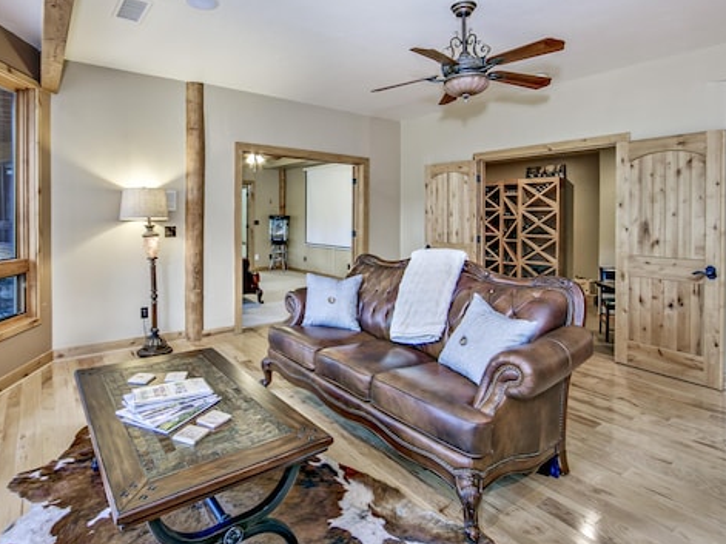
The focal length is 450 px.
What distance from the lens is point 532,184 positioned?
23.3ft

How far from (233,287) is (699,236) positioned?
4442mm

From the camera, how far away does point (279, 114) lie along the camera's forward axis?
5.33m

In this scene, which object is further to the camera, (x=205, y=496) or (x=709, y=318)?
(x=709, y=318)

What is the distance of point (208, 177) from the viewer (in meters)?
4.80

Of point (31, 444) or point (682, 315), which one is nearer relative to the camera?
point (31, 444)

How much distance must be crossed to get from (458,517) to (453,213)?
4.31 metres

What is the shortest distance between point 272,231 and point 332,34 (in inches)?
315

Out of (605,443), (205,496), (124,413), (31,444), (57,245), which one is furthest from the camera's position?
(57,245)

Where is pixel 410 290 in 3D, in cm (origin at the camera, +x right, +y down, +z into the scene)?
(31, 12, 319)

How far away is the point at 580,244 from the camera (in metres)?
7.35

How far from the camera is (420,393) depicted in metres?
2.25

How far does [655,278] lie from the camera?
4386 mm

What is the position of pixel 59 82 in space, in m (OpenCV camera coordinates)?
(-2.63, -1.64, 3.58)

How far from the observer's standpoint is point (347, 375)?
2.68m

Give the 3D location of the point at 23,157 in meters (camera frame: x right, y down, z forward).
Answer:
(-2.87, -0.97, 3.48)

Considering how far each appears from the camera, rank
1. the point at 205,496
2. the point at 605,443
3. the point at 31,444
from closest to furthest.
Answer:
the point at 205,496
the point at 31,444
the point at 605,443

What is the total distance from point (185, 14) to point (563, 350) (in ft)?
10.6

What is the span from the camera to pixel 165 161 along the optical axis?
4473 millimetres

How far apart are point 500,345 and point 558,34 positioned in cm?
277

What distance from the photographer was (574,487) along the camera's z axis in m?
2.44

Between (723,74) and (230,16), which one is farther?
(723,74)

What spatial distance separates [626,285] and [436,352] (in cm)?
259
